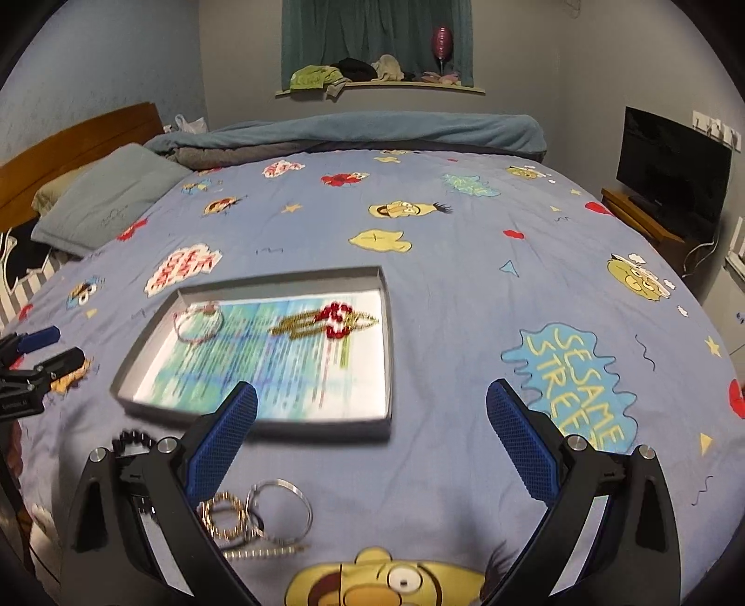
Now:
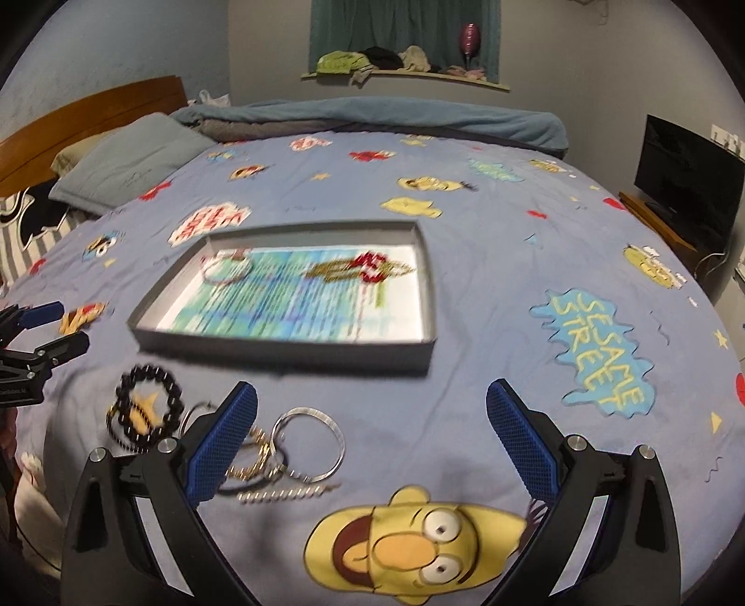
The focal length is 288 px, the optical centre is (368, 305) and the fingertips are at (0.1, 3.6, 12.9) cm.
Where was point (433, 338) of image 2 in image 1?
[392, 406]
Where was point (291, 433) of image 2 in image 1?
[263, 502]
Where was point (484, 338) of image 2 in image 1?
[450, 394]
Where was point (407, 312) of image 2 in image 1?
[369, 373]
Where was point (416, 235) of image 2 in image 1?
[381, 281]
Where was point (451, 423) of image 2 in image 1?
[412, 488]
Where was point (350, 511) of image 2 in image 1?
[321, 567]
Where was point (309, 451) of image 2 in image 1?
[281, 517]
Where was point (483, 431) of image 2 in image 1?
[443, 496]
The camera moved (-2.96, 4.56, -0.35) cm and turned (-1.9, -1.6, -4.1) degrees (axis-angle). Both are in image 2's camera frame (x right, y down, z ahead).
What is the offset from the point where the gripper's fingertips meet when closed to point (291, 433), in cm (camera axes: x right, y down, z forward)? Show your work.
In image 1: (263, 502)
Lens distortion: too large to triangulate
Estimated depth ≈ 17.6 cm
Right of the camera ≈ -5.2 cm
Down from the camera ≈ 8.7 cm
Offset = (right, down, depth) − fingertips = (-5.2, 8.7, 17.6) − (0.1, 3.6, 12.9) = (-5.3, 5.1, 4.7) cm
Would closing now pinch that exact spot? no
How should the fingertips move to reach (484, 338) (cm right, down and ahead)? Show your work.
In image 1: (450, 394)
Lens distortion: too large to triangulate
Estimated depth ≈ 23.4 cm
Right of the camera ≈ 10.1 cm
Down from the camera ≈ 2.8 cm
Offset = (right, down, depth) − fingertips = (10.1, 2.8, 23.4) − (0.1, 3.6, 12.9) = (10.0, -0.8, 10.5) cm
Would closing now pinch that exact spot? no
